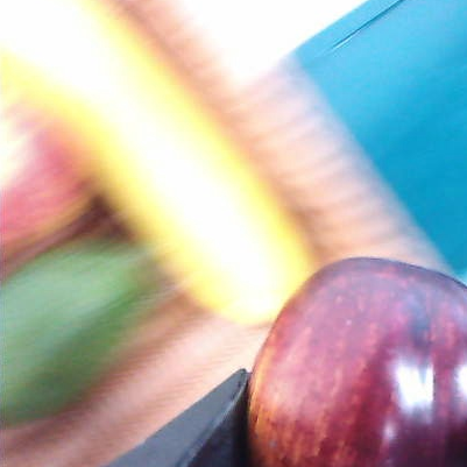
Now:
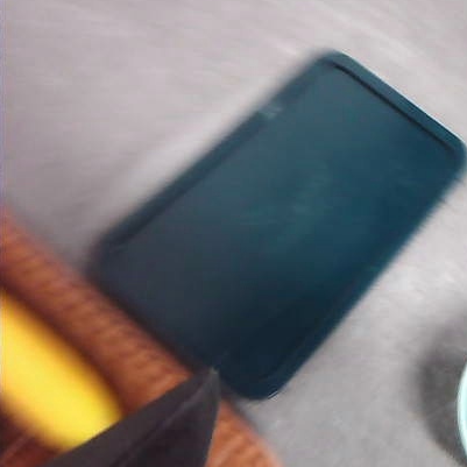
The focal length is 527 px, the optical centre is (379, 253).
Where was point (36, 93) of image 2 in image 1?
out of view
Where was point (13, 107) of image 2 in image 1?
out of view
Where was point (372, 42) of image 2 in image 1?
out of view
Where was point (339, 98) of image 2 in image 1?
out of view
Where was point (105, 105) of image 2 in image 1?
out of view
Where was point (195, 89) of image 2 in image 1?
out of view
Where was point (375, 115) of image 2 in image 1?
out of view
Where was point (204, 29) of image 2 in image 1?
out of view
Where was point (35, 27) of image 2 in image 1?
out of view
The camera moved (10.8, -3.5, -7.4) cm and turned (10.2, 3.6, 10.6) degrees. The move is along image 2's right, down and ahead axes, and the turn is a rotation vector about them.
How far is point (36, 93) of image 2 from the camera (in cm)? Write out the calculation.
In image 1: out of view, so can't triangulate
Depth ≈ 41.0 cm
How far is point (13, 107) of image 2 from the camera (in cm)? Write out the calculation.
In image 1: out of view, so can't triangulate
Depth ≈ 40.3 cm
